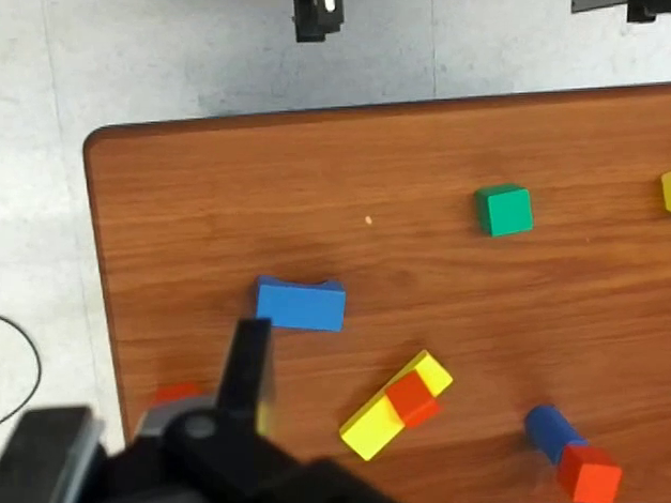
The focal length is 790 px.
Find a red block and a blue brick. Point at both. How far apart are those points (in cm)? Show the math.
Red block: at (586, 471), depth ≈ 54.7 cm
Blue brick: at (301, 305), depth ≈ 56.1 cm
Gap across the image ≈ 23.1 cm
Depth gap = 56.1 − 54.7 = 1.4 cm
Total distance = √(gap across the image² + depth gap²) = √(23.1² + 1.4²) = 23.1 cm
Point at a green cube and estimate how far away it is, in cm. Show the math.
Position in the image: (501, 200)
Edge pixels: (478, 214), (530, 205)
Size in pixels = √((530 − 478)² + (214 − 205)²) = 53 px
Real size ≈ 3.7 cm
Distance = focal length × real size ÷ size in pixels = 790 × 3.7 ÷ 53 = 55.2 cm
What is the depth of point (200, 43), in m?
1.254
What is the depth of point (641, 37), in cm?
131.3
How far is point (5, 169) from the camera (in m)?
1.272
